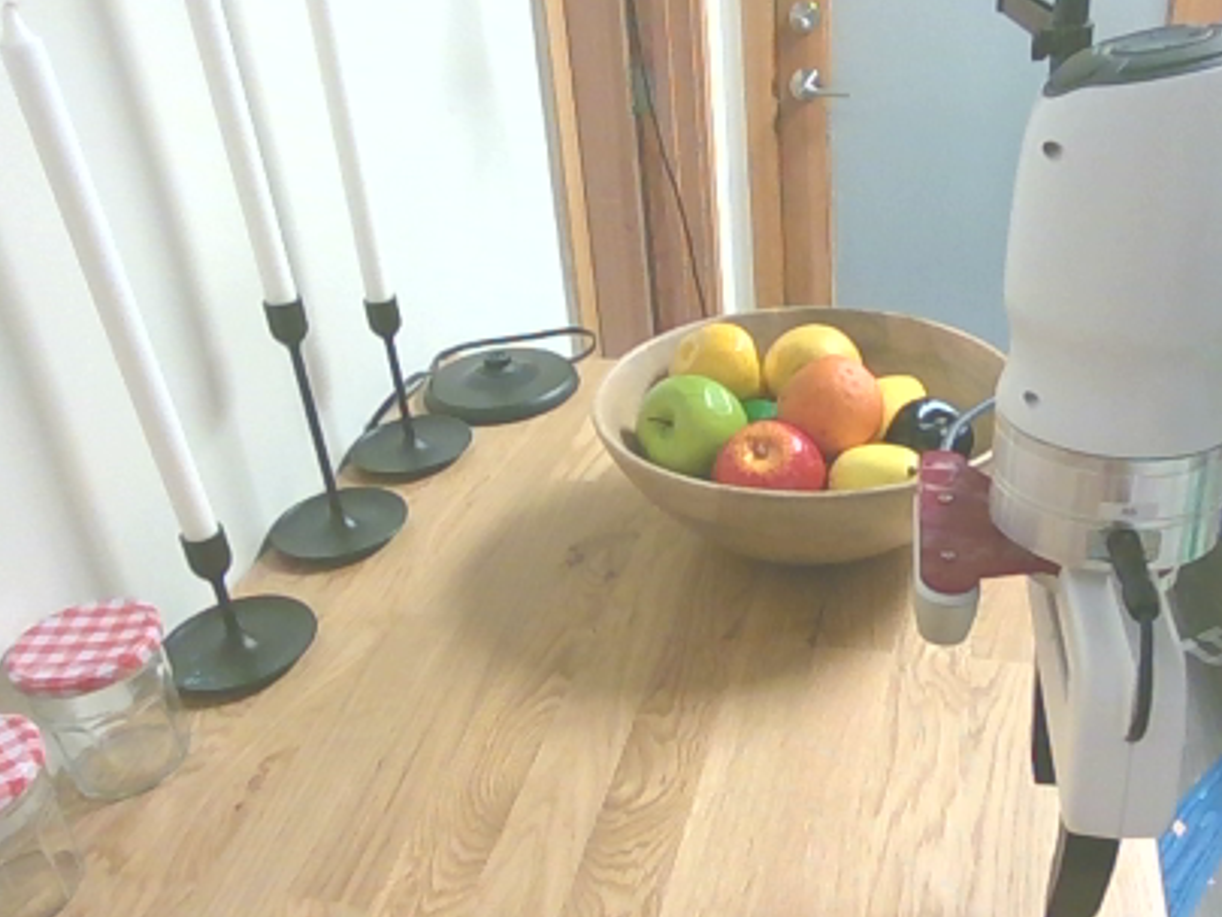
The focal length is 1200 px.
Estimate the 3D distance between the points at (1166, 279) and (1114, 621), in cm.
11.5
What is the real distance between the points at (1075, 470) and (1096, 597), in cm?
4.5
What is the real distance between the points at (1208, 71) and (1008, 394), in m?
0.127
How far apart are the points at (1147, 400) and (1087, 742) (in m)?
0.116
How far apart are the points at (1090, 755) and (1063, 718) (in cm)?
3.3
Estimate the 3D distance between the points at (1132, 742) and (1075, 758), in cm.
2.0
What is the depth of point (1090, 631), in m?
0.402
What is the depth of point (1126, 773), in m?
0.400
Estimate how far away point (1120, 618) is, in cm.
40.4
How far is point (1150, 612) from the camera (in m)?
0.382
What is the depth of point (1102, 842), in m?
0.469
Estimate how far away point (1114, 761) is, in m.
0.399
